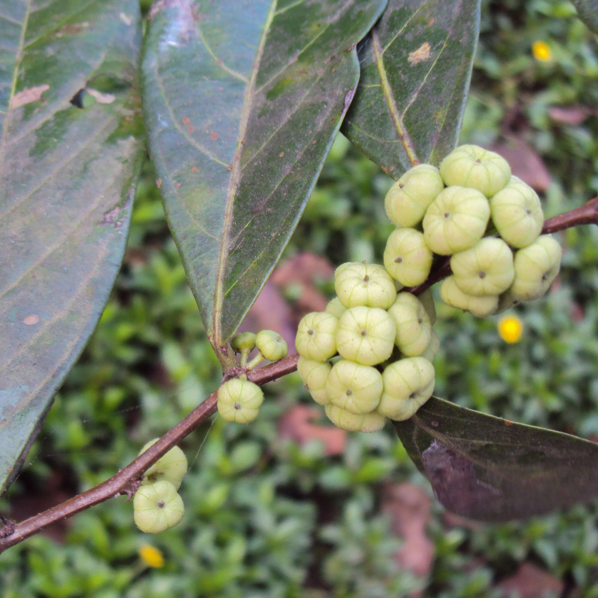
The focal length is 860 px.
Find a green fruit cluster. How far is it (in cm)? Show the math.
Location: (465, 231)
Endpoints: (396, 181), (550, 284)
Size in pixels = √((550 − 396)² + (284 − 181)²) = 185 px
Real size ≈ 3.1 cm
Depth = focal length × real size ÷ size in pixels = 860 × 3.1 ÷ 185 = 14.4 cm
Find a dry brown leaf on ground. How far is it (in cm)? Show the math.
Location: (410, 526)
Endpoints: (401, 483), (422, 576)
Size in pixels = √((422 − 401)² + (576 − 483)²) = 95 px
Real size ≈ 4.5 cm
Depth = focal length × real size ÷ size in pixels = 860 × 4.5 ÷ 95 = 40.7 cm
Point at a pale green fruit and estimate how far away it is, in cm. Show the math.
Location: (476, 169)
Endpoints: (441, 162), (509, 176)
Size in pixels = √((509 − 441)² + (176 − 162)²) = 69 px
Real size ≈ 1.2 cm
Depth = focal length × real size ÷ size in pixels = 860 × 1.2 ÷ 69 = 15.0 cm
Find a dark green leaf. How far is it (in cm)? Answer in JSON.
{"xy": [532, 466], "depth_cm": 14.2}
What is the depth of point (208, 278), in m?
0.159
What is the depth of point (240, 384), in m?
0.150
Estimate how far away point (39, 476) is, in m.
0.365
